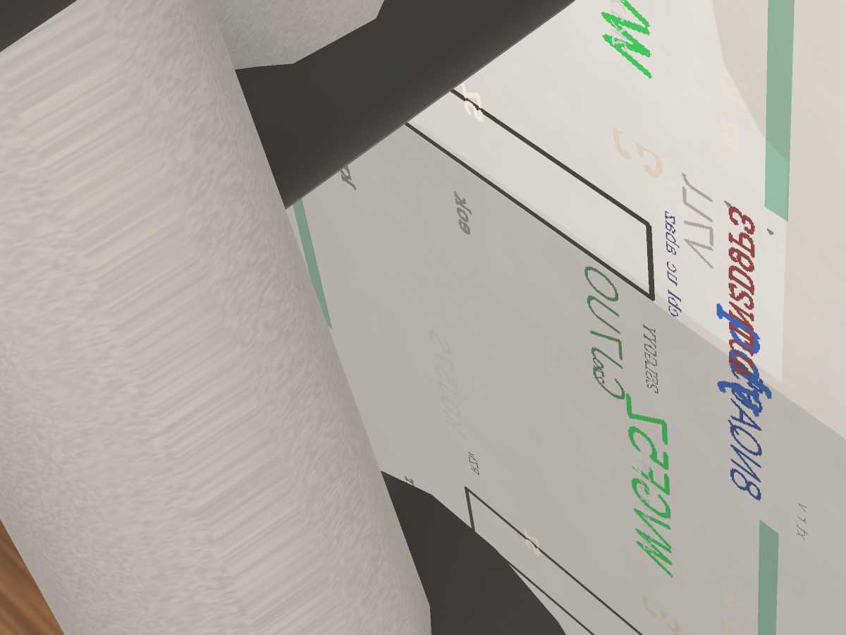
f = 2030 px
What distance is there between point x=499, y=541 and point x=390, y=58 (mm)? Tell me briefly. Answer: ~811 millimeters
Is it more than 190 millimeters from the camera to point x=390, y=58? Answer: yes
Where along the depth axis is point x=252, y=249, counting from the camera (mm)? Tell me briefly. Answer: 317 millimeters from the camera.
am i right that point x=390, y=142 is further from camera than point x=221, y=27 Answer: yes
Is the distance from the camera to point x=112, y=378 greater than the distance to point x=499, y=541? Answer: no
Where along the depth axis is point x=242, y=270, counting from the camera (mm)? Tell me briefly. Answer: It's about 316 millimeters away.
